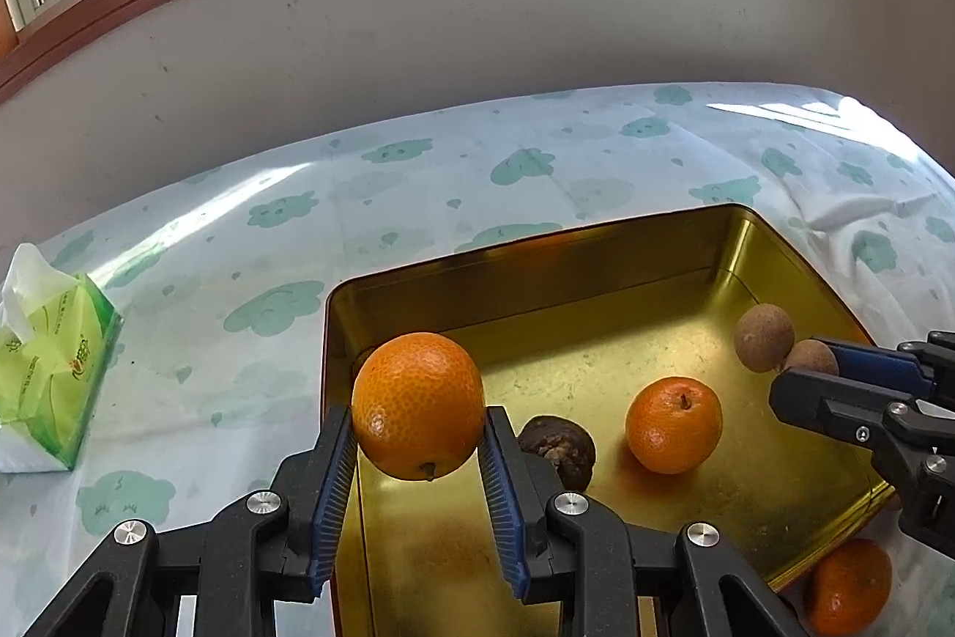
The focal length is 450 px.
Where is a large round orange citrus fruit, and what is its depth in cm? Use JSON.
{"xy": [419, 407], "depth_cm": 10.2}
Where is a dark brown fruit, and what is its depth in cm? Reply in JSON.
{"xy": [549, 437], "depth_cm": 16.3}
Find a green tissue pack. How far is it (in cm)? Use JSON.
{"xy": [53, 328], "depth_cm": 22.5}
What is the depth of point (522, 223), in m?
0.300
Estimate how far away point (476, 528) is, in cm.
16.2
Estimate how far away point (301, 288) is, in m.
0.288
